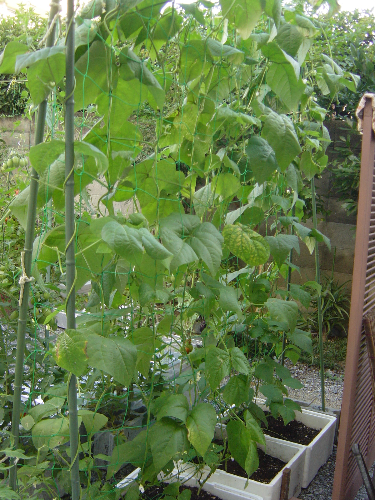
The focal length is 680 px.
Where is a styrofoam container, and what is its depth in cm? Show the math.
Location: (318, 442)
Edges: (307, 486), (311, 410)
Apparent span = √((311 - 307)² + (486 - 410)²) = 76 px
Physical span ≈ 30.0 cm
Distance from the camera = focal length × physical span / apparent span = 680 × 30.0 / 76 = 268.4 cm
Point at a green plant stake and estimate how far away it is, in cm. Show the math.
Location: (319, 295)
Edges: (313, 177), (323, 411)
Apparent span = √((323 - 313)² + (411 - 177)²) = 234 px
Physical span ≈ 97.9 cm
Distance from the camera = focal length × physical span / apparent span = 680 × 97.9 / 234 = 284.5 cm
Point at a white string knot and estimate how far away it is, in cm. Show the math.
Location: (23, 279)
Edges: (20, 306), (24, 252)
Apparent span = √((24 - 20)² + (306 - 252)²) = 54 px
Physical span ≈ 14.5 cm
Distance from the camera = focal length × physical span / apparent span = 680 × 14.5 / 54 = 182.6 cm
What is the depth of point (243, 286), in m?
2.49
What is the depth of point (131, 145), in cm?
187.1
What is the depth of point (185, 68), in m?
1.98
